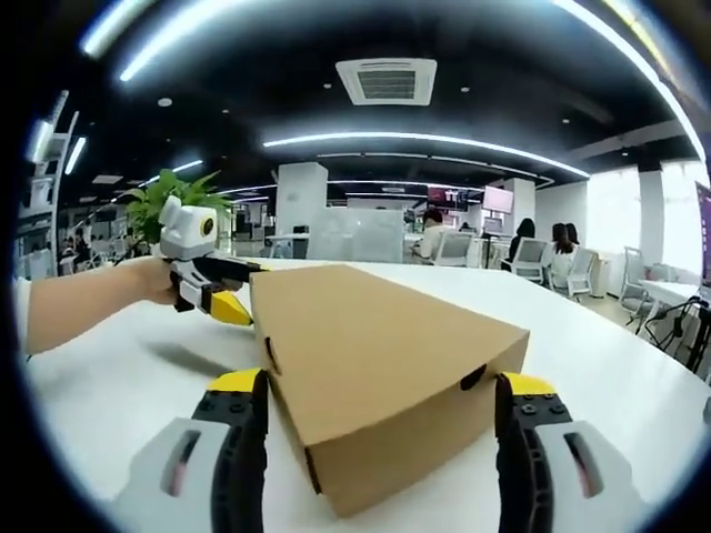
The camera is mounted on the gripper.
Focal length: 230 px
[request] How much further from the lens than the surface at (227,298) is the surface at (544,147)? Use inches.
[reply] 104.5
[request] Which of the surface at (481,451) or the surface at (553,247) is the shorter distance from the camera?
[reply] surface at (481,451)
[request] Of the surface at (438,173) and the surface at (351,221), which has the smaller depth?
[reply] surface at (351,221)
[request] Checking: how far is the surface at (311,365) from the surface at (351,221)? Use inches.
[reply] 40.3
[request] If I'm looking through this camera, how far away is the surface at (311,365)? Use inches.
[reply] 3.9
